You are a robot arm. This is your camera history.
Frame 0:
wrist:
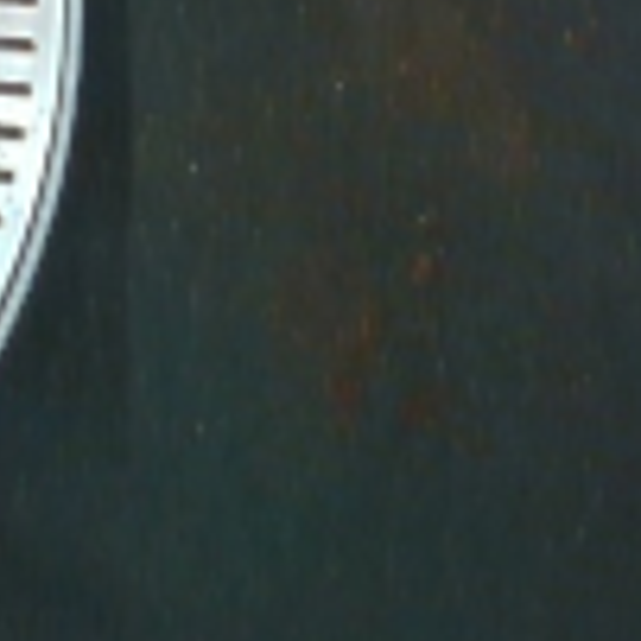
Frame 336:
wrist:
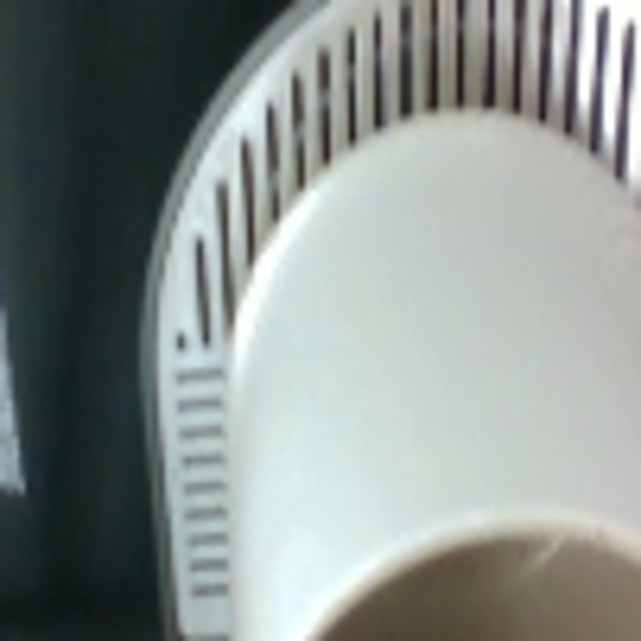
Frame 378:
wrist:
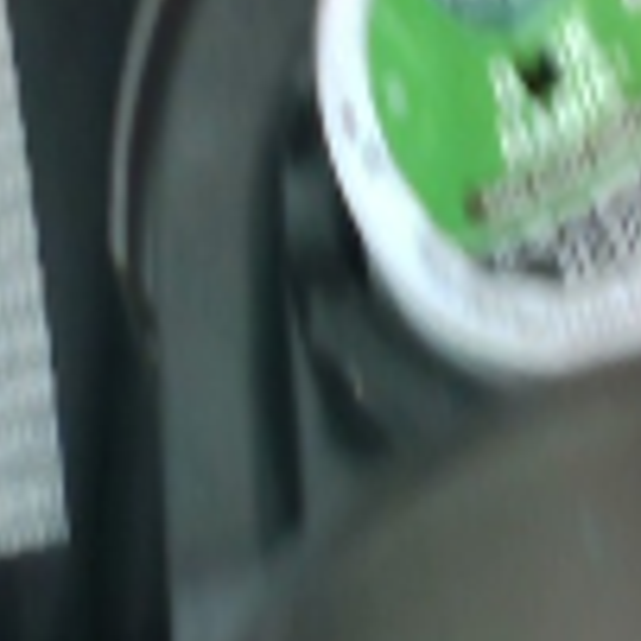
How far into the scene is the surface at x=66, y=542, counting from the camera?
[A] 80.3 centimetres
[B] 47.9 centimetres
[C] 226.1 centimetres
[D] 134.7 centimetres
B
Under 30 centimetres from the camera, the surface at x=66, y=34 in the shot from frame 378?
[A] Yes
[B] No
B
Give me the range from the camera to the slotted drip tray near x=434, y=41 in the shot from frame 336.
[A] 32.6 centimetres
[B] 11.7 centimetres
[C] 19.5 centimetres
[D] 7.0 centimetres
A
